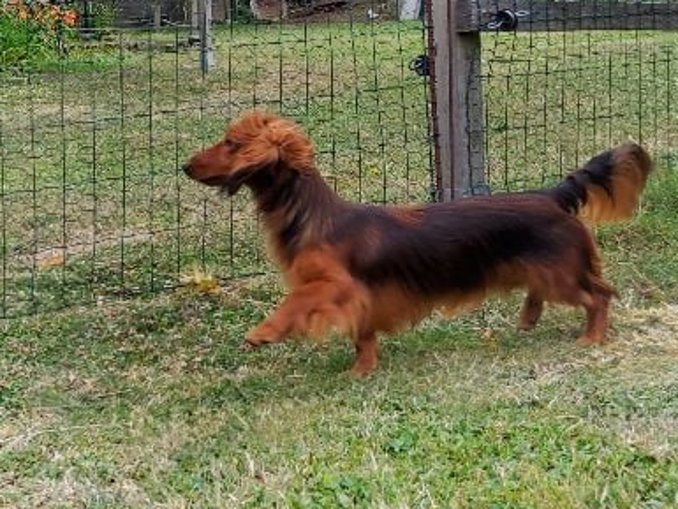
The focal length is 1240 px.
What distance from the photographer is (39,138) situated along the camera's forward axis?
336 inches

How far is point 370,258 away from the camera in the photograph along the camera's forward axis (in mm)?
4110

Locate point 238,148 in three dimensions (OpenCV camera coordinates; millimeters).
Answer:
(-333, -349, 4071)

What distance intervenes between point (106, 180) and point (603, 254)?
2.83 metres

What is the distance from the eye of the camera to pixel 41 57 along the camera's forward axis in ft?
35.8

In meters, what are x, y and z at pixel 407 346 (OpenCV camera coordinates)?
(0.24, 0.32, 4.49)

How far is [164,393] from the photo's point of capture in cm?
394

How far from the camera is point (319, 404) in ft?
12.5

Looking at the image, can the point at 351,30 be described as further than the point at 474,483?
Yes

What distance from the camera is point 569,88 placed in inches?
392

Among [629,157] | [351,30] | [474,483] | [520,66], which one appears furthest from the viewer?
[520,66]

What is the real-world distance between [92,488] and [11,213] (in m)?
3.42

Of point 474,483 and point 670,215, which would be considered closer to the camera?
point 474,483

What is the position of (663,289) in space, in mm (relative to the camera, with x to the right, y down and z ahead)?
(1266, 134, 5018)

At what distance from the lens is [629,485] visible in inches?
124

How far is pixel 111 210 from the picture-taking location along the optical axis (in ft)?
21.0

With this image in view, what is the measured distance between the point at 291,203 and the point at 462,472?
1.27 m

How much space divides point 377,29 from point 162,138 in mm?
2422

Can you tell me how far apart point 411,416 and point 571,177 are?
1448 millimetres

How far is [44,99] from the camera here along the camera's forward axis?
30.9ft

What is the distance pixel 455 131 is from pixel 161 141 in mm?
3363

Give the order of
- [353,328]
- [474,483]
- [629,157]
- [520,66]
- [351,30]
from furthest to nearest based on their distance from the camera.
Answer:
[520,66]
[351,30]
[629,157]
[353,328]
[474,483]

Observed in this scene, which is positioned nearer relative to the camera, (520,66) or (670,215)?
(670,215)
